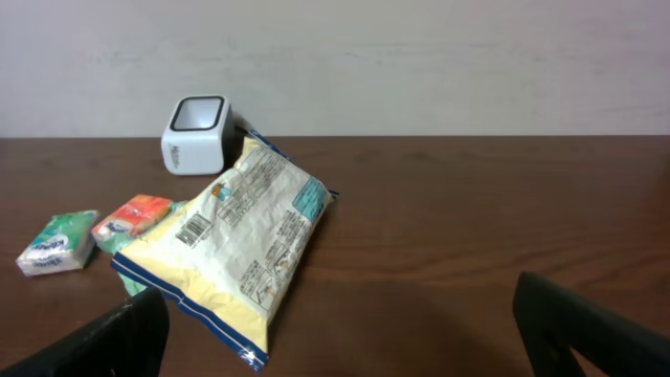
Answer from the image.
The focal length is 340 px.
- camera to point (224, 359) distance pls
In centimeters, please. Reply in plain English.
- I'd say 25.8 cm.
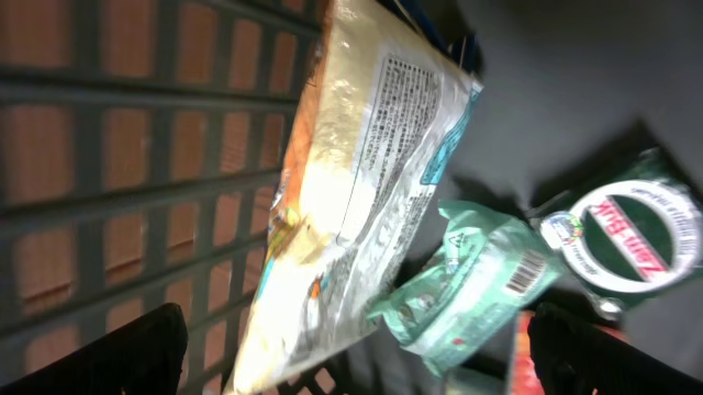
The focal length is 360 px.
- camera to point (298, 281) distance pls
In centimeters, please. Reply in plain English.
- I'd say 16.8 cm.
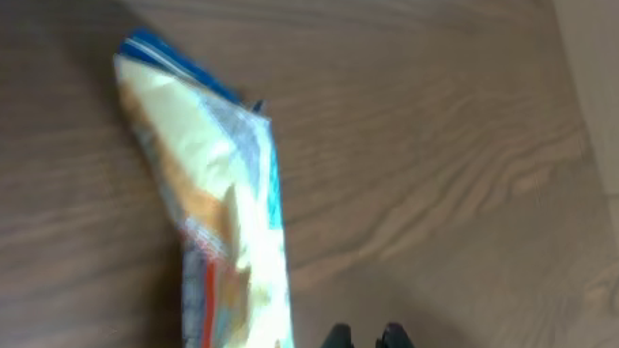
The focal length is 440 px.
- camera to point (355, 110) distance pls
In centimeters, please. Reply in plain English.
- I'd say 36.4 cm.
